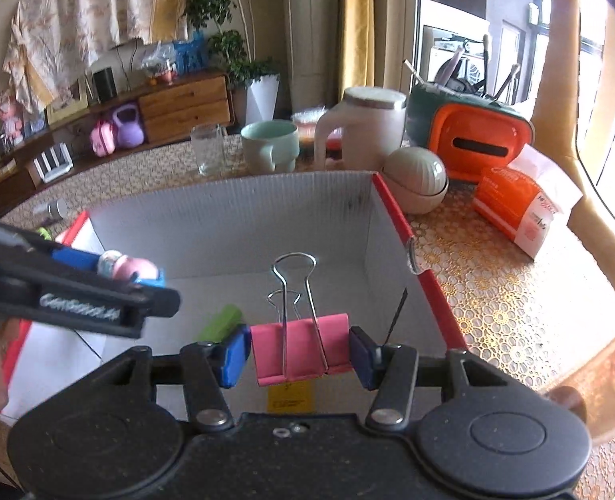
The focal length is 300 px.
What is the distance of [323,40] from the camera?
1.336 m

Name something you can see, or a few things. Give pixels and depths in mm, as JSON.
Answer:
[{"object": "box", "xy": [227, 213], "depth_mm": 251}, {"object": "pink binder clip", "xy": [302, 351], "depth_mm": 125}, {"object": "figurine", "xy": [125, 267], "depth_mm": 164}]

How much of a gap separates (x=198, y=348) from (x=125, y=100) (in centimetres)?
175.0

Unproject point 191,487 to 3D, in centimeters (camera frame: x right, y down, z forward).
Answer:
(-1.9, 3.8, 3.4)

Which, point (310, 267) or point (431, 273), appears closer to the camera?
point (431, 273)

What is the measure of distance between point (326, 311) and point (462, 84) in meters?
0.417

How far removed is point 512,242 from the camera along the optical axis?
1.085ft

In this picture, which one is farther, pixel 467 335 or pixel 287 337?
pixel 467 335

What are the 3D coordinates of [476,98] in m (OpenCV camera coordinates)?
(0.245, -0.223, 0.341)

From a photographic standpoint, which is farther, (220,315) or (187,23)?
(187,23)

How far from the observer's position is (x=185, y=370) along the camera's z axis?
73mm

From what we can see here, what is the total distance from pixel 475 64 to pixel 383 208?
2.008 metres

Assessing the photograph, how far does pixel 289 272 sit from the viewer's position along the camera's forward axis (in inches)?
11.70

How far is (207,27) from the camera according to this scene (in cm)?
133.1

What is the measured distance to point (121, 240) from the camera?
0.252 meters

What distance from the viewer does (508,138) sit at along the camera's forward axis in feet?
1.153

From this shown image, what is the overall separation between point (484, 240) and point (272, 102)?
1.639m

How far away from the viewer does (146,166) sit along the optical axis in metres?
0.520
